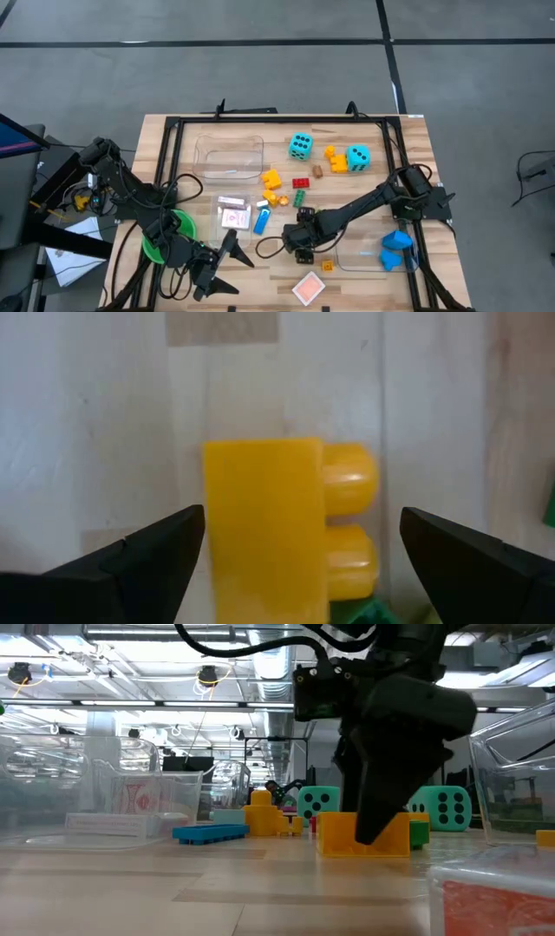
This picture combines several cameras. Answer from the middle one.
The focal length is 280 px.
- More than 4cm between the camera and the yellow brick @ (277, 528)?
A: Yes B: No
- A
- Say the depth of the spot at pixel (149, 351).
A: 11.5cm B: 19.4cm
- A
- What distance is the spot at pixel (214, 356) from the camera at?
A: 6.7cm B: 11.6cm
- B
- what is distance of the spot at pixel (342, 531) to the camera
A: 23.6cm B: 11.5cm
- B
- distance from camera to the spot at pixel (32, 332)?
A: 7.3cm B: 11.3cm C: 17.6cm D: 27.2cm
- B
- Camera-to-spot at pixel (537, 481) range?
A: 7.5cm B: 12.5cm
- B
